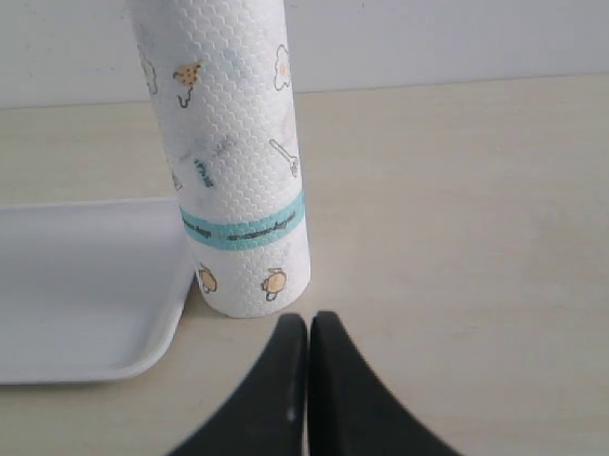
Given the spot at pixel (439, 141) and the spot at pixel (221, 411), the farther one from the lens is the spot at pixel (439, 141).
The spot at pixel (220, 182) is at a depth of 305 millimeters.
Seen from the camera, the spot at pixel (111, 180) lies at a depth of 539 millimeters.
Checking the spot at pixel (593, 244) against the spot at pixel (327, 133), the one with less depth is the spot at pixel (593, 244).
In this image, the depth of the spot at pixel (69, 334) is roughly 372 millimeters.
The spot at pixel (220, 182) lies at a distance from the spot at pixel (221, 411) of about 235 millimeters.
